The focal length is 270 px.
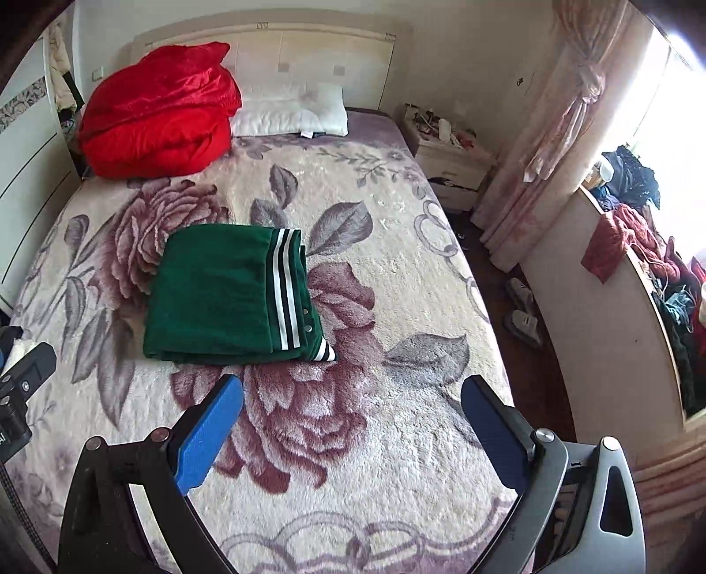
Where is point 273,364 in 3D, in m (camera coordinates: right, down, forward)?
(-0.142, 0.113, 0.479)

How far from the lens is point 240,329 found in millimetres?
455

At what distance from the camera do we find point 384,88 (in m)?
1.072

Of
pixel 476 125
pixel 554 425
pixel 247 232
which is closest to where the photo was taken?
pixel 247 232

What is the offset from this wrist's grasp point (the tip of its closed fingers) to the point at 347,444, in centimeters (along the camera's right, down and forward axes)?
(-0.7, 20.8, 29.6)

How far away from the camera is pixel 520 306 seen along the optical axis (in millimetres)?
1186

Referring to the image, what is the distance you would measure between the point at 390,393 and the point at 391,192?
0.592 m

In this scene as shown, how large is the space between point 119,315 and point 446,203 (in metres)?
1.566

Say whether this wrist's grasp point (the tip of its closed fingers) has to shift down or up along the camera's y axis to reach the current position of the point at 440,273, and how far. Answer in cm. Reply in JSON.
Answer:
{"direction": "up", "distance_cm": 10.7}

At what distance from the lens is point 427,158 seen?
3.839ft

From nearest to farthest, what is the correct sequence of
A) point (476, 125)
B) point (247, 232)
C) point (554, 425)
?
point (247, 232) → point (554, 425) → point (476, 125)

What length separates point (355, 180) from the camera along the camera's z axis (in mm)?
787

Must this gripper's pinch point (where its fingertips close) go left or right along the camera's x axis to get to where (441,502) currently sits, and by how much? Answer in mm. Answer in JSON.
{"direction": "right", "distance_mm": 163}

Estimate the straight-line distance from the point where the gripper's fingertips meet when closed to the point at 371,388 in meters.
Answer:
0.376

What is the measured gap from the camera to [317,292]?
56.9cm

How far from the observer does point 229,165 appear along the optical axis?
746 mm

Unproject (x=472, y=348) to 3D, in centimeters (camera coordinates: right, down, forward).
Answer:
(26.9, 10.2, 55.6)

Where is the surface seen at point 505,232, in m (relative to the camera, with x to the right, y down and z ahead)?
(0.762, -0.347, 1.169)

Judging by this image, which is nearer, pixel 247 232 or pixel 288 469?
pixel 288 469

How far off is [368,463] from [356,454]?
0.091 feet

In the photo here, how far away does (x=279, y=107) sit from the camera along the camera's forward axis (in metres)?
0.887

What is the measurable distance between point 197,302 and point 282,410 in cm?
25.3

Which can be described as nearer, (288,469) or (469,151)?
(288,469)

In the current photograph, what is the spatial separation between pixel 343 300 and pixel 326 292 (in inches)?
1.56

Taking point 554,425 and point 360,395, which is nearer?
point 360,395

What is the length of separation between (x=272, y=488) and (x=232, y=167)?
0.866 metres

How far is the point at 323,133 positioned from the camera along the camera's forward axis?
36.24 inches
